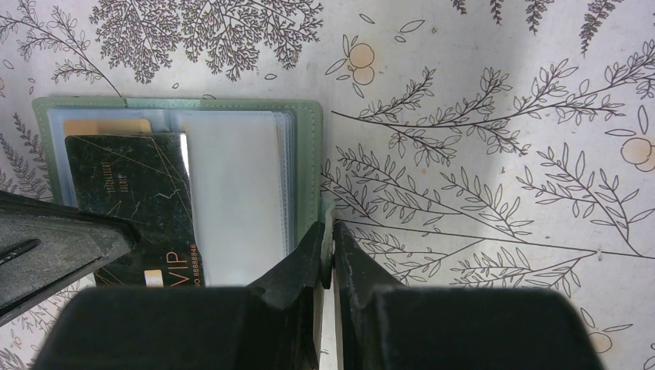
Quick one: depth of the surface at <576, 85>? Tell me briefly. Its depth is about 12 cm.
Quick one: depth of the surface at <468, 123>? Tell me briefly. Its depth is about 13 cm.
Quick one: depth of the surface at <549, 69>? Tell me briefly. Its depth is about 12 cm.
